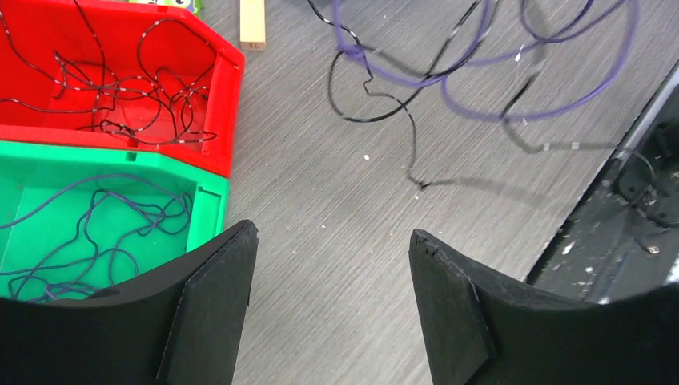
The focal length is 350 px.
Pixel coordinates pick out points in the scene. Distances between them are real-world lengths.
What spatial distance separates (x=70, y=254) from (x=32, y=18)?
187mm

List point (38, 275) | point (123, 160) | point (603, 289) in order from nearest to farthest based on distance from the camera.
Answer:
point (123, 160) < point (38, 275) < point (603, 289)

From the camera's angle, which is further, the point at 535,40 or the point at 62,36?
the point at 535,40

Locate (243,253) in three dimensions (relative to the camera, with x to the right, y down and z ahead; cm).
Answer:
(-3.3, 2.1, 12.0)

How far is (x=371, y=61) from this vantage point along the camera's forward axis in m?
0.37

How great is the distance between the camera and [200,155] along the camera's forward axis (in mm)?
262

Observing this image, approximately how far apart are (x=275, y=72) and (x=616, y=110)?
1.301 feet

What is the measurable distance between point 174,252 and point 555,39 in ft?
1.59

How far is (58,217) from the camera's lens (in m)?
0.28

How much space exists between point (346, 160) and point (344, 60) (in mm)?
113

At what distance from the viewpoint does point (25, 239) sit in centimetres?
27.4

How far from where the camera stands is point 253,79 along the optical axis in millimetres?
346

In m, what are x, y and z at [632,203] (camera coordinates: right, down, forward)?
(0.313, 0.011, 0.365)

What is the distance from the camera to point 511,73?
1.299 ft

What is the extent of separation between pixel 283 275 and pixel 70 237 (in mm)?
177

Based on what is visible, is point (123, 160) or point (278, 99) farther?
point (278, 99)

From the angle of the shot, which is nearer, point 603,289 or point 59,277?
point 59,277

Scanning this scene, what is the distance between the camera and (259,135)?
0.33m

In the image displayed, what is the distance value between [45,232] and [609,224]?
0.53 m

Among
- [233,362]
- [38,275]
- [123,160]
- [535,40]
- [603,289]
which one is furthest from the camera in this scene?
[535,40]

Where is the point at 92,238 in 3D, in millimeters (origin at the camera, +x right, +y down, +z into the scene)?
(-203, 37, 282)

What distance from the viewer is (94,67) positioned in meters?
0.32

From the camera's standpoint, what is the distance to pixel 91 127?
304 mm
